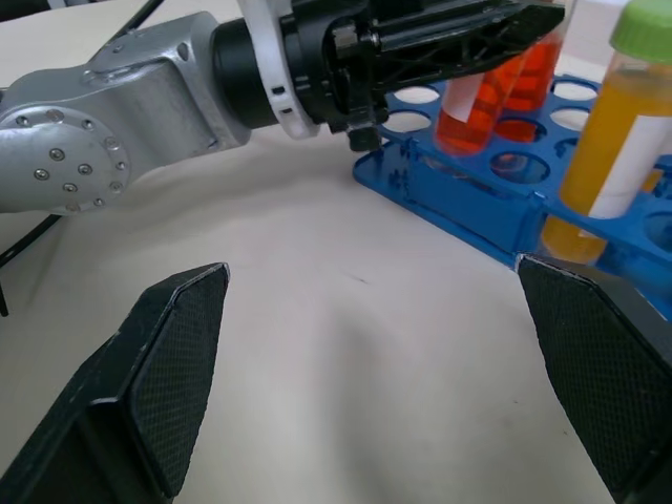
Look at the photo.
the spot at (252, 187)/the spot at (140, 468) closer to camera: The spot at (140, 468).
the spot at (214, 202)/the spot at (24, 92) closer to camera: The spot at (24, 92).
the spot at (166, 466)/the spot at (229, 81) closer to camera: The spot at (166, 466).
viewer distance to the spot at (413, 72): 0.161 metres.
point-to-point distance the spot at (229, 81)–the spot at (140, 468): 0.156 metres.
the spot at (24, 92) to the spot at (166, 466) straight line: 0.176 metres.
